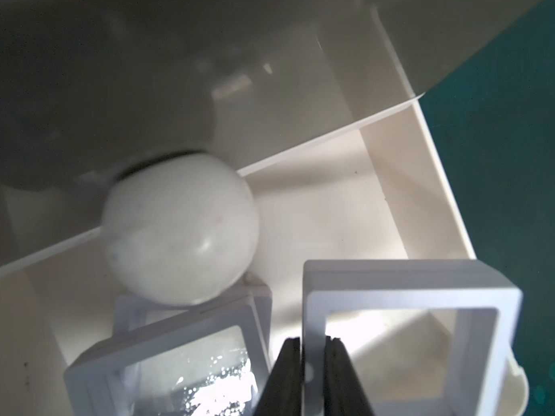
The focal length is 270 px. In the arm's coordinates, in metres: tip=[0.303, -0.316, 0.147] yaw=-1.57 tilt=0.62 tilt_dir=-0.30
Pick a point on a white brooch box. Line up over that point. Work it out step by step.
White brooch box: pixel (412, 277)
Going straight down, the gripper lands at: (315, 356)
Gap right in the image ≈ 0.029 m
Gap up in the image ≈ 0.027 m
Image right, in the arm's axes = (cos(yaw), sin(yaw)) = (cos(-1.57), sin(-1.57)) = (0.001, -1.000)
Image up, in the arm's axes = (-sin(yaw), cos(yaw)) = (1.000, 0.001)
Move = gap right · image right + gap up · image up = 0.029 · (0.001, -1.000) + 0.027 · (1.000, 0.001) = (0.027, -0.029) m
Goal = tip + move = (0.303, -0.316) + (0.027, -0.029) = (0.330, -0.345) m
Distance to move = √(0.027² + (-0.029)²) = 0.040 m
Already lined up (within 0.02 m)? 0.040 ≥ 0.02, so no
